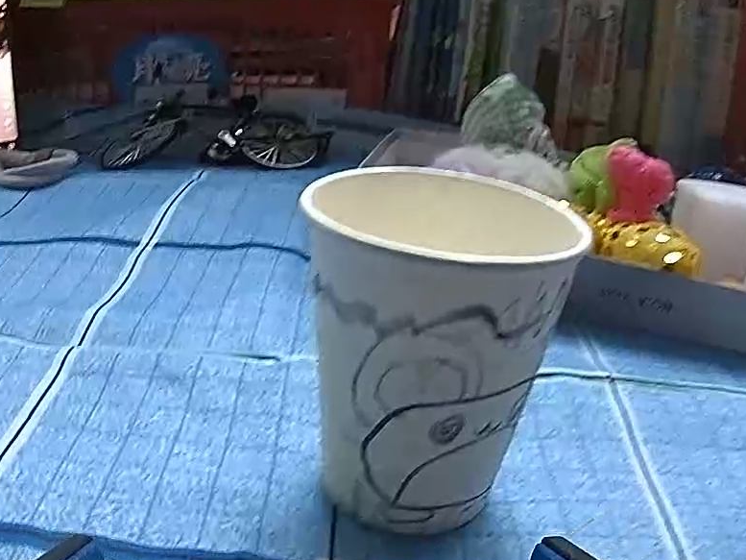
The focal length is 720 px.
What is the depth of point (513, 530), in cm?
21.0
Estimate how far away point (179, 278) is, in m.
0.339
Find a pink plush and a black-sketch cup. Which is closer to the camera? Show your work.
Pink plush: pixel (639, 183), depth ≈ 37.0 cm
Black-sketch cup: pixel (438, 352), depth ≈ 17.0 cm
Depths: 17.0 < 37.0
Answer: black-sketch cup
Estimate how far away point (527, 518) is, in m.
0.215
